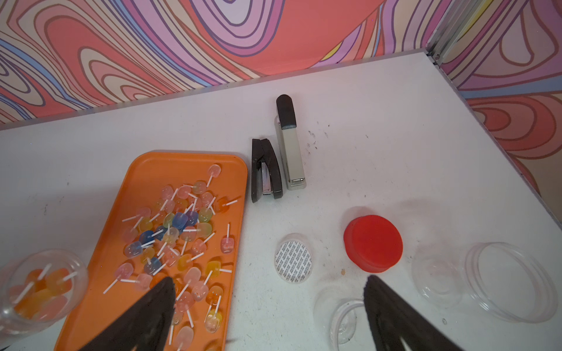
- Q: distance between the red lid @ (372, 243) and the tray @ (188, 161)?
[A] 17.7 centimetres [B] 32.8 centimetres [C] 9.6 centimetres [D] 5.2 centimetres
- [B]
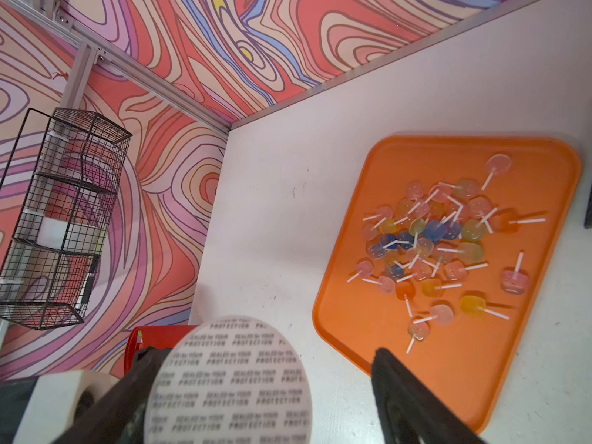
- Q: distance between the spot at (459, 289) and the white seal disc @ (231, 380)?
[A] 30.8 centimetres [B] 60.7 centimetres [C] 119.7 centimetres [D] 15.7 centimetres
- [A]
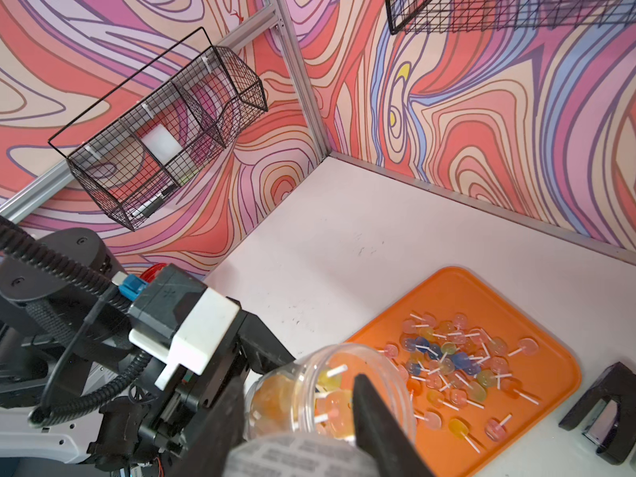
- Q: distance between the hole punch @ (606, 412) and the spot at (503, 288)?
[A] 6.9 centimetres [B] 11.0 centimetres [C] 17.6 centimetres
- [C]
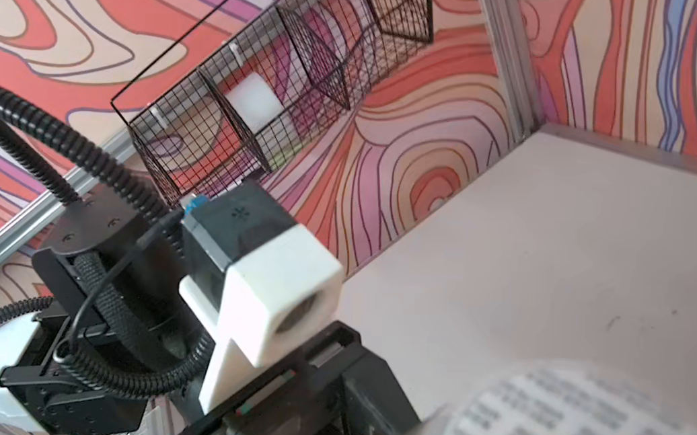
- Q: distance between the spot at (441, 49) and the spot at (613, 201)?
[A] 31.7 centimetres [B] 18.2 centimetres
- [A]
